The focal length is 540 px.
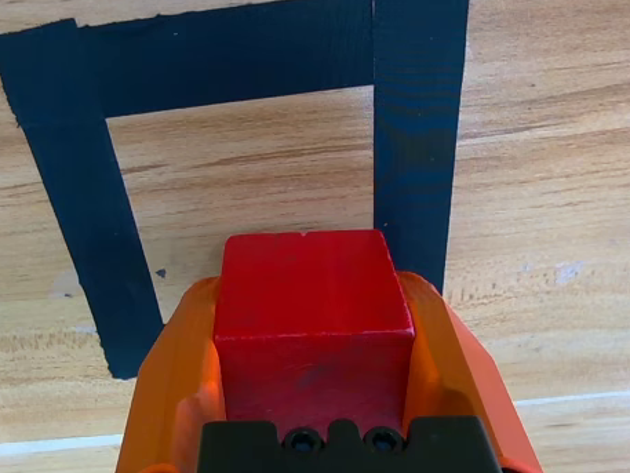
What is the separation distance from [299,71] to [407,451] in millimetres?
86

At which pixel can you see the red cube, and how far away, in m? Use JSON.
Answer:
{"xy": [309, 321], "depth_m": 0.110}

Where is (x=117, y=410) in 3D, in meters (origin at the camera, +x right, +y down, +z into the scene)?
(-0.065, 0.058, 0.173)

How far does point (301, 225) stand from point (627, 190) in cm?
8.5

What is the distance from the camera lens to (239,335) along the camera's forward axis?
0.107m

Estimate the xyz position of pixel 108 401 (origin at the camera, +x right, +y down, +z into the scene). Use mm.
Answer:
(-68, 54, 171)

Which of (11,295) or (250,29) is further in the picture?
(11,295)

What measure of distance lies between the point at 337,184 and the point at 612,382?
0.120m

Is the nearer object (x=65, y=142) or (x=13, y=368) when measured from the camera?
(x=65, y=142)

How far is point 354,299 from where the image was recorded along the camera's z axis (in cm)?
11.5

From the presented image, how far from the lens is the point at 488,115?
0.132 meters

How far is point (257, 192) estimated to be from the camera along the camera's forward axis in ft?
0.449

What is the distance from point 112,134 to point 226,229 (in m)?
0.037

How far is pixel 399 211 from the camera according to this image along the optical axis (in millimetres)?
143

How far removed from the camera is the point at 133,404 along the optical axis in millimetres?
95

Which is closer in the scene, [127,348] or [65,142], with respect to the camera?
[65,142]

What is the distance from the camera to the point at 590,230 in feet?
0.497

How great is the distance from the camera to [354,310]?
0.369 feet
